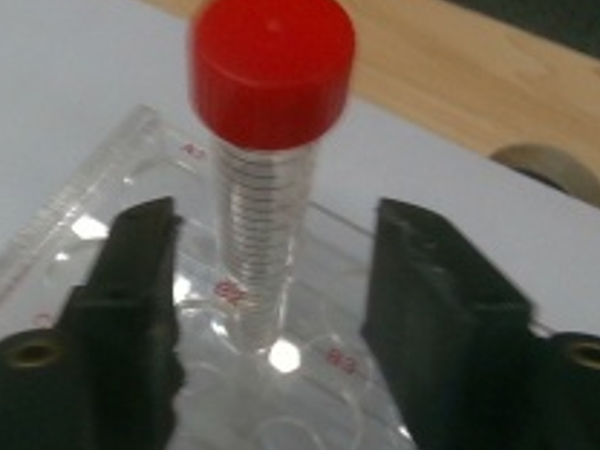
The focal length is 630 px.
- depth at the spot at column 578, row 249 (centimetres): 22.3
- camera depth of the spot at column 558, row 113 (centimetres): 28.1
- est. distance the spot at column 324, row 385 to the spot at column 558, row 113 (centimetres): 16.9
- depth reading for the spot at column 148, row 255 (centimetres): 8.4
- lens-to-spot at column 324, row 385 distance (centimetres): 18.2
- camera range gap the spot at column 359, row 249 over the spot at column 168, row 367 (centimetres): 12.6
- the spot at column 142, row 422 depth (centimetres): 7.6
